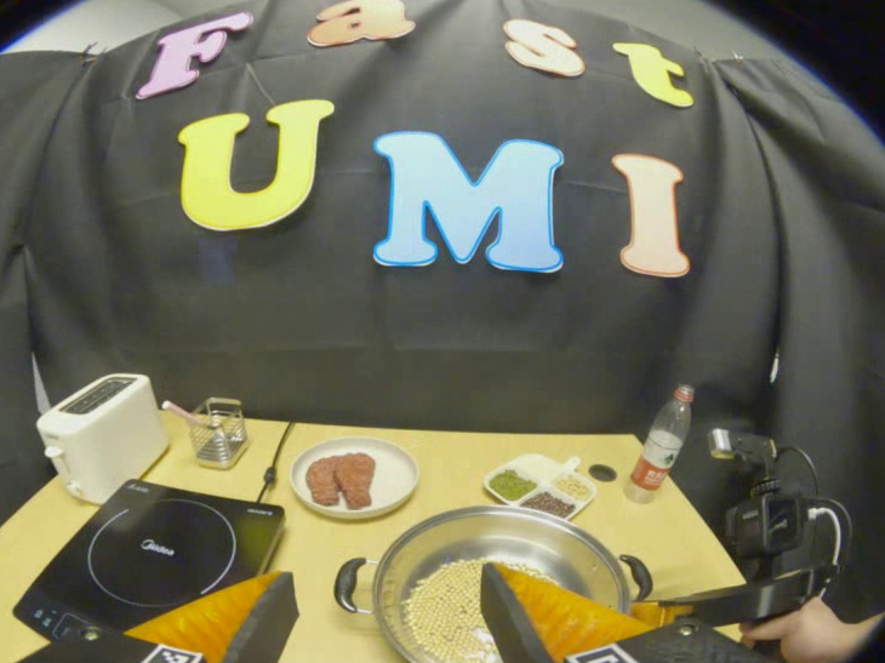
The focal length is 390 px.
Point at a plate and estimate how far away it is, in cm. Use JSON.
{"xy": [395, 479], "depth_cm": 66.9}
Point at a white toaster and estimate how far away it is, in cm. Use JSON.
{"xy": [104, 436], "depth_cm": 51.0}
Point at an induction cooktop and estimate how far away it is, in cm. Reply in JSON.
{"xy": [169, 542], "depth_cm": 41.7}
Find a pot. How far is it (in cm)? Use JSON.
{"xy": [492, 533], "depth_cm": 49.0}
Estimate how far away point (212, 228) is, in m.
0.699
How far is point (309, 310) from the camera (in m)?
0.776
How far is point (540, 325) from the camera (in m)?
0.776
